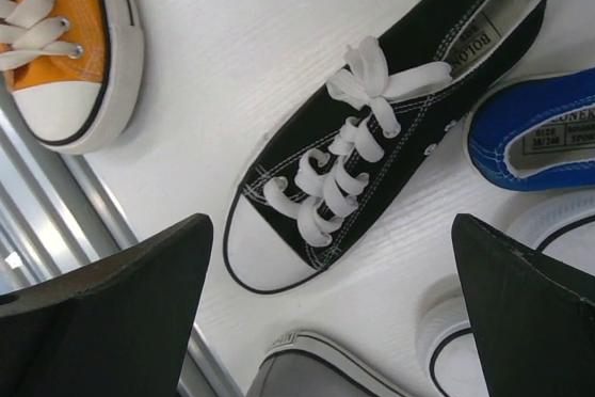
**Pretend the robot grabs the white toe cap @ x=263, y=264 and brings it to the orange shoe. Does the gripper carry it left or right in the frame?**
Left.

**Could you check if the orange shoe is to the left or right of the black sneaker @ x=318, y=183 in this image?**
Left.

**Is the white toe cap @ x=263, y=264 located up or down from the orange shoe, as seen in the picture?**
Down.

